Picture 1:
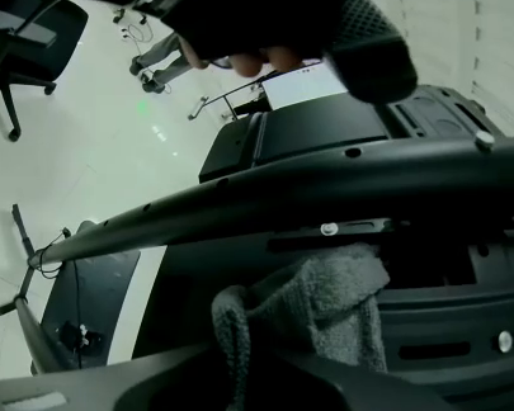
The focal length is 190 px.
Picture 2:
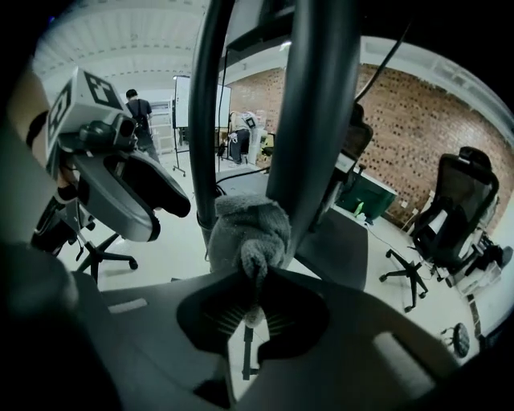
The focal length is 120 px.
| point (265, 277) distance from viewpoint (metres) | 0.09 |
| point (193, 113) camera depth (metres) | 0.16 |
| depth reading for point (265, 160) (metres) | 2.88 |
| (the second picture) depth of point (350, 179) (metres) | 0.94 |
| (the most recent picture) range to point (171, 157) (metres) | 3.13 |
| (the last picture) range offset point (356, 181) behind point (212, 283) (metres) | 1.02 |
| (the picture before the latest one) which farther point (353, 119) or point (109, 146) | point (109, 146) |
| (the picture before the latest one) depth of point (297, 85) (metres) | 2.03 |
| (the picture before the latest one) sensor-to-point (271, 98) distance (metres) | 2.15 |
